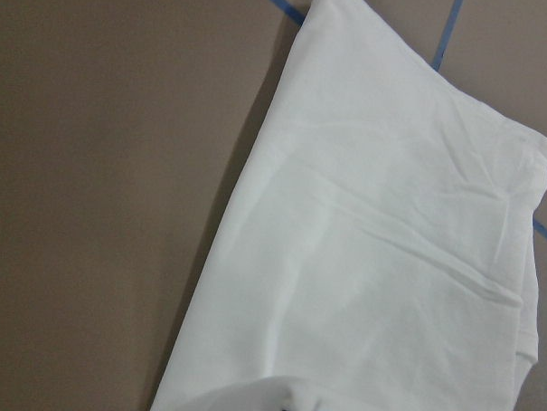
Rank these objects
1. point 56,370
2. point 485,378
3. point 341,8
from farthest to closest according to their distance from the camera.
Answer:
1. point 485,378
2. point 341,8
3. point 56,370

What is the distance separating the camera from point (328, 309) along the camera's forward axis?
0.32 metres

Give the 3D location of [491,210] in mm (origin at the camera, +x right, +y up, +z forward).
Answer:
(217, -5, 417)

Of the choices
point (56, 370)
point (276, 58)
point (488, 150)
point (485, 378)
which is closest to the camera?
point (56, 370)

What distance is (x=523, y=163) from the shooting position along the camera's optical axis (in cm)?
44.8

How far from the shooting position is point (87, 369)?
0.800 ft

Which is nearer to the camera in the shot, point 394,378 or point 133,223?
point 133,223

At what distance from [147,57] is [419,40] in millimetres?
258

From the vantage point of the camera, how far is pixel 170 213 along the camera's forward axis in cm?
27.5

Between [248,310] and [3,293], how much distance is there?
14.2cm

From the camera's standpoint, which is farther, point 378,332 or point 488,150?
point 488,150

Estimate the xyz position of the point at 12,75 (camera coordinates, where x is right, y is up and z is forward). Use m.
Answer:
(-0.151, 0.075, 0.243)

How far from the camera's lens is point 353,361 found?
1.056 ft

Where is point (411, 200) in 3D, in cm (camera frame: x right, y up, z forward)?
(12.2, 0.4, 37.1)

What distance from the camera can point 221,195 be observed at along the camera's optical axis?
0.29 metres

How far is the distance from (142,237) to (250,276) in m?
0.07

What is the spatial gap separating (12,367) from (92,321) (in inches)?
1.80

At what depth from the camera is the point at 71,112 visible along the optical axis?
25.5cm

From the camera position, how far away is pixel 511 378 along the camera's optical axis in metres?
0.41

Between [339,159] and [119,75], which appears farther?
[339,159]

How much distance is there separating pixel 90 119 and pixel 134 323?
12.8 centimetres

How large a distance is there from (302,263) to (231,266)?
0.184ft

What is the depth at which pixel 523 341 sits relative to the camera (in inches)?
16.76
